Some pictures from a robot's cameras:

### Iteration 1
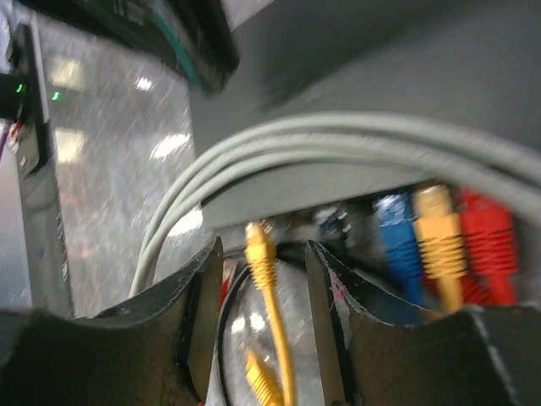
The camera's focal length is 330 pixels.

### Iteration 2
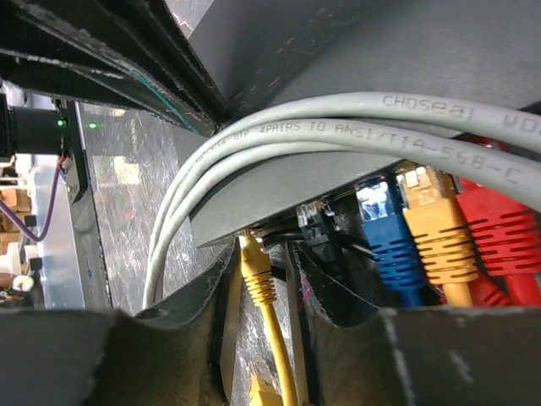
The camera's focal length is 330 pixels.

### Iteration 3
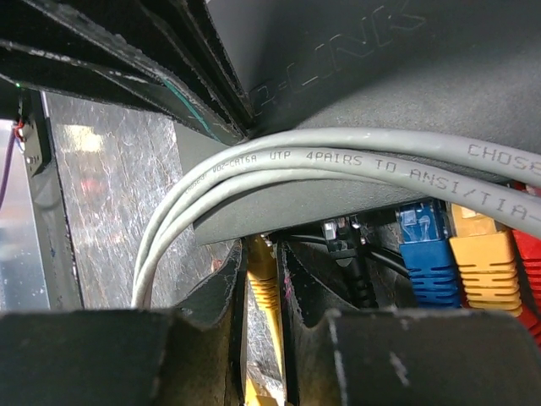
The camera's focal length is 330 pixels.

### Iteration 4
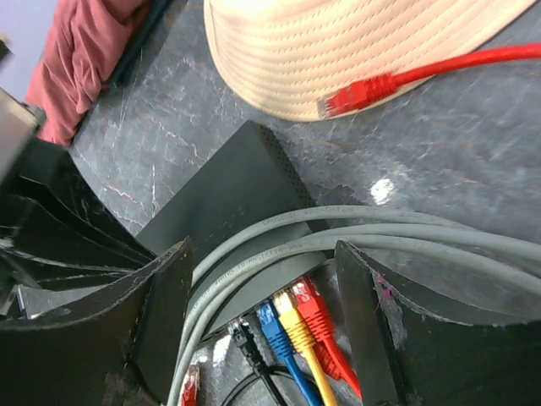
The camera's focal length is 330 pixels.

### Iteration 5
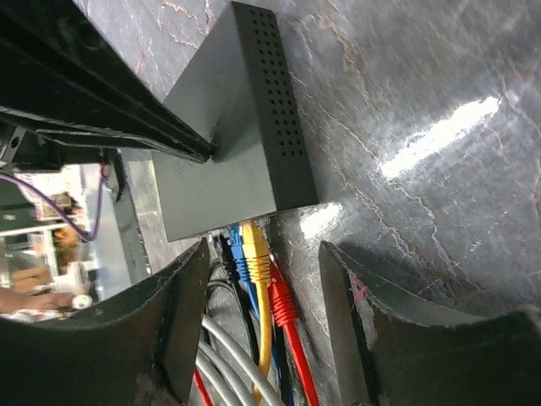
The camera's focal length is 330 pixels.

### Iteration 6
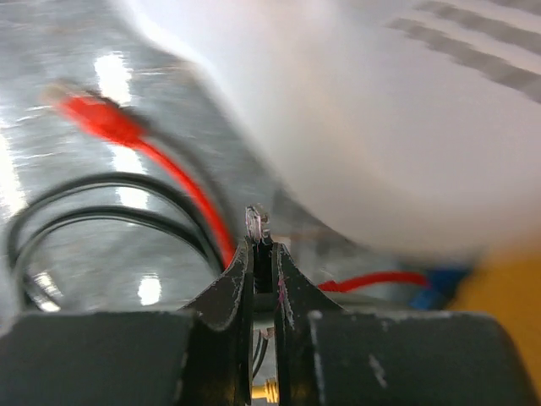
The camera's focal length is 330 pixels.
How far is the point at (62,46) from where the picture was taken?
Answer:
14.0 centimetres
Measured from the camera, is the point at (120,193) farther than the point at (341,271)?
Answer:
no
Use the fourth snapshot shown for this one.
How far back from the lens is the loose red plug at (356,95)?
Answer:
17.4 centimetres
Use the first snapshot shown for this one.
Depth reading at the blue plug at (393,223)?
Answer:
12.7 centimetres
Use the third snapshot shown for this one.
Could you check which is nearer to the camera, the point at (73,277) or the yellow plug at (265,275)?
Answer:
the yellow plug at (265,275)
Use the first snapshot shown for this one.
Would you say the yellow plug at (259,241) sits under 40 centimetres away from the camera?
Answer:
yes
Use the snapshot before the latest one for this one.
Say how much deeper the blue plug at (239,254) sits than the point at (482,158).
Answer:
9.3 centimetres
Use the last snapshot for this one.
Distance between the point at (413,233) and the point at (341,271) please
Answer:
4.7 centimetres
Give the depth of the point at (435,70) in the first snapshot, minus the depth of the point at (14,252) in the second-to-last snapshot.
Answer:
-322.2 centimetres
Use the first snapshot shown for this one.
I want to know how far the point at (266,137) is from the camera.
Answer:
15.4 centimetres
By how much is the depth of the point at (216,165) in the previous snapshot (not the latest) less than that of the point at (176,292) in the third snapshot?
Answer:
4.3 centimetres
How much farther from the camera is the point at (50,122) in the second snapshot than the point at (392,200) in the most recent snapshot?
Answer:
25.9 centimetres
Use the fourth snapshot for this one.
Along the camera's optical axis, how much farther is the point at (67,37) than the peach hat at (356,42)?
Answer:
14.7 centimetres
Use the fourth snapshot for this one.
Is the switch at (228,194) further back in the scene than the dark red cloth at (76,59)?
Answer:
no
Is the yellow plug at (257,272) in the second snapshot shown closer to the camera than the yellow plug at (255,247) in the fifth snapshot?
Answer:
yes
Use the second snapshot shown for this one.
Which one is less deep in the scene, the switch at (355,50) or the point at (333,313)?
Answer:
the point at (333,313)
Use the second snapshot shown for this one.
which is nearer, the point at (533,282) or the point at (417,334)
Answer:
the point at (417,334)
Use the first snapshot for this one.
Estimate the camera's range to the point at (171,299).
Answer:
8.3 centimetres
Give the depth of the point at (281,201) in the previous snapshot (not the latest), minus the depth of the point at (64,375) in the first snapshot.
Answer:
10.5 centimetres
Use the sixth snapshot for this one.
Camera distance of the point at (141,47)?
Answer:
14.1 centimetres
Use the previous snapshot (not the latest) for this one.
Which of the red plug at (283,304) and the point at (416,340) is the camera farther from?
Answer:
the red plug at (283,304)
